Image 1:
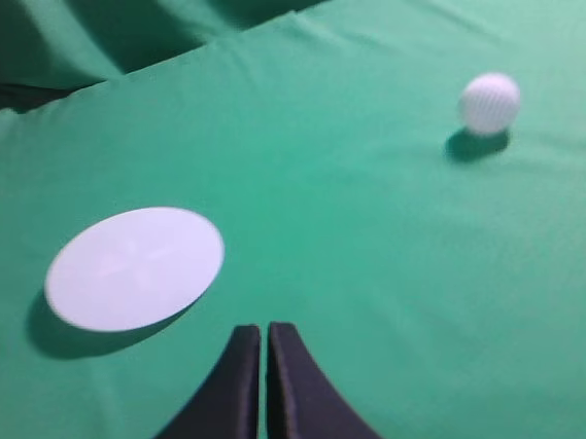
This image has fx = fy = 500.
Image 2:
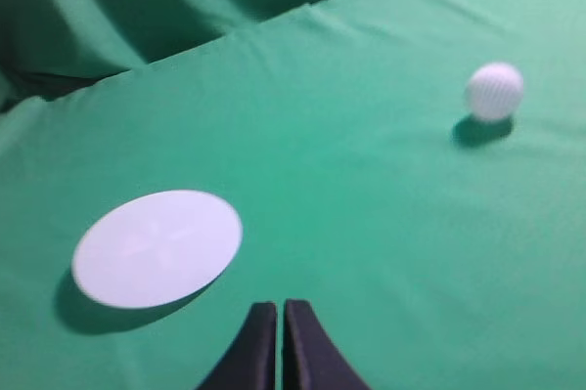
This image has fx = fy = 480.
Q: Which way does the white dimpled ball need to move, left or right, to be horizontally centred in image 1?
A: Left
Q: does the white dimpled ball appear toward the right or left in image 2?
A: Right
